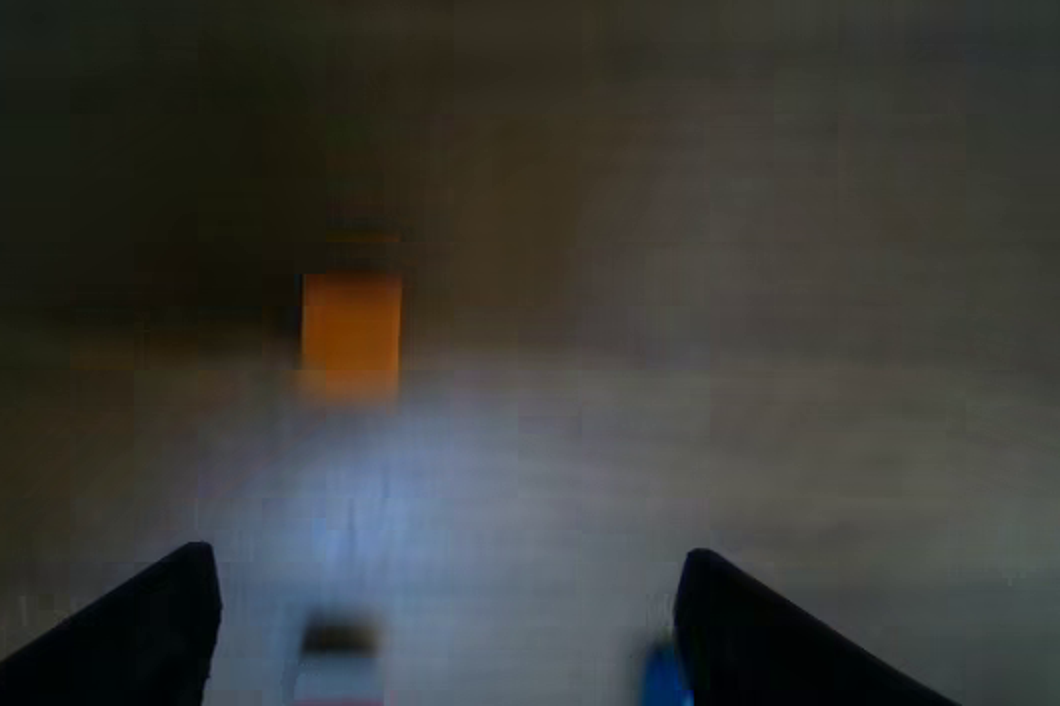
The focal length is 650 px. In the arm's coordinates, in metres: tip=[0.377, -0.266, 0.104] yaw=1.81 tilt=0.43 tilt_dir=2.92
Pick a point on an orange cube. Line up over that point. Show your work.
Orange cube: pixel (353, 331)
Where the gripper would land: (393, 430)
Error right in the image ≈ -0.012 m
Error up in the image ≈ 0.034 m
Image right, in the arm's axes = (cos(yaw), sin(yaw)) = (cos(1.81), sin(1.81)) = (-0.237, 0.972)
Image up, in the arm's axes = (-sin(yaw), cos(yaw)) = (-0.972, -0.237)
Move = error right · image right + error up · image up = -0.012 · (-0.237, 0.972) + 0.034 · (-0.972, -0.237) = (-0.030, -0.020) m
Goal = tip + move = (0.377, -0.266) + (-0.030, -0.020) = (0.347, -0.286) m
Distance to move = √((-0.030)² + (-0.020)²) = 0.036 m
Lined up to begin with (within 0.02 m)? 0.036 ≥ 0.02, so no
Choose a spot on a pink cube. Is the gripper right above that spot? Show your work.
Pink cube: pixel (339, 657)
Where the gripper would land: (393, 430)
Error right in the image ≈ -0.018 m
Error up in the image ≈ -0.073 m
Image right, in the arm's axes = (cos(yaw), sin(yaw)) = (cos(1.81), sin(1.81)) = (-0.237, 0.972)
Image up, in the arm's axes = (-sin(yaw), cos(yaw)) = (-0.972, -0.237)
Move = error right · image right + error up · image up = -0.018 · (-0.237, 0.972) + (-0.073) · (-0.972, -0.237) = (0.075, 0.000) m
Goal = tip + move = (0.377, -0.266) + (0.075, 0.000) = (0.452, -0.266) m
Distance to move = √(0.075² + 0.000²) = 0.075 m
Lined up (within 0.02 m)? 0.075 ≥ 0.02, so no
